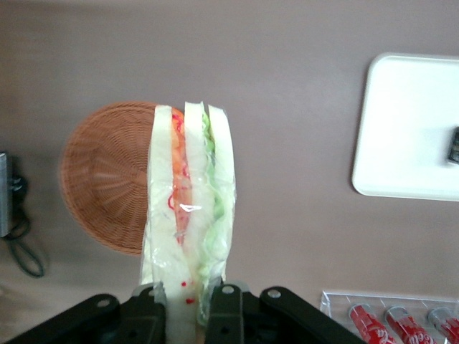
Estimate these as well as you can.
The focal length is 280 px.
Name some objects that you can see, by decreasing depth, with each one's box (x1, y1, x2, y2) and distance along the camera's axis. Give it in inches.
1. red soda can: [385, 307, 436, 344]; 23.5 in
2. small black object: [0, 152, 45, 278]; 22.6 in
3. red soda can: [349, 304, 397, 344]; 21.9 in
4. brown wicker basket: [61, 102, 156, 254]; 21.3 in
5. white tray: [353, 54, 459, 201]; 21.0 in

